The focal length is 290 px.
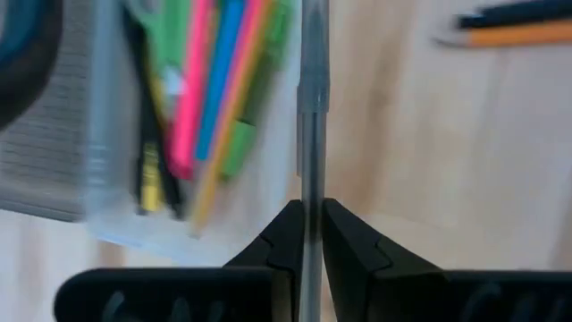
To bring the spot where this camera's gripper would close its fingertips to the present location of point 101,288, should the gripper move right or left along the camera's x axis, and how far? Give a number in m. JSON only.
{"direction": "left", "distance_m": 0.033}

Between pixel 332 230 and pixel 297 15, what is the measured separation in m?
0.132

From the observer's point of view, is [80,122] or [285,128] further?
[80,122]

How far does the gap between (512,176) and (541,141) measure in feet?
0.066

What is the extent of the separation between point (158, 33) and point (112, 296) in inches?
6.98

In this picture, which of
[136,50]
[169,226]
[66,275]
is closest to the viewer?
[136,50]

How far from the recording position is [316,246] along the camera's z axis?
0.091 meters

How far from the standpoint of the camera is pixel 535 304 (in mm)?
36

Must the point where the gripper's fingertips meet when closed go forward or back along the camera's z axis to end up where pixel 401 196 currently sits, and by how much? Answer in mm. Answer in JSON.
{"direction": "forward", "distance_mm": 48}

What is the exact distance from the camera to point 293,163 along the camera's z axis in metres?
0.173

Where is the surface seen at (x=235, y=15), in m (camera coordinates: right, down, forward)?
(-0.029, -0.082, 0.160)

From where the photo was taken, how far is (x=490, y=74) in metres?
0.141

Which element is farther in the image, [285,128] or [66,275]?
[66,275]

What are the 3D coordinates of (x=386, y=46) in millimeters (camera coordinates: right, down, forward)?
(53, -63, 155)

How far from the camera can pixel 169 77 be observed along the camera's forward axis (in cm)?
17.9

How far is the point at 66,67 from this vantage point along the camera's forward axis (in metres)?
0.211

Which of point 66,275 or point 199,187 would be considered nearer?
point 199,187

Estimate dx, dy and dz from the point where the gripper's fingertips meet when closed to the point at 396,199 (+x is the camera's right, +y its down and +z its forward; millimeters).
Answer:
(49, 1, 49)

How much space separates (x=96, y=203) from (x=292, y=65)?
5.97 inches

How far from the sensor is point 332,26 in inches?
6.40

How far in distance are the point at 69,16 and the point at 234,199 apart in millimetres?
180

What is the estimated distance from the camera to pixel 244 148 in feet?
0.562

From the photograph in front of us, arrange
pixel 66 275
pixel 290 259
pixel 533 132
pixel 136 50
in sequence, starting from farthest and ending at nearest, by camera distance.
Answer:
pixel 66 275 → pixel 136 50 → pixel 533 132 → pixel 290 259

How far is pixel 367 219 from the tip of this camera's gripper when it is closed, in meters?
0.067

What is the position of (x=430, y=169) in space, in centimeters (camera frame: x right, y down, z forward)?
(7.5, 0.3, 15.2)

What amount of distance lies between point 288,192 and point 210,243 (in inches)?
2.67

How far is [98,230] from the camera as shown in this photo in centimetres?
18.5
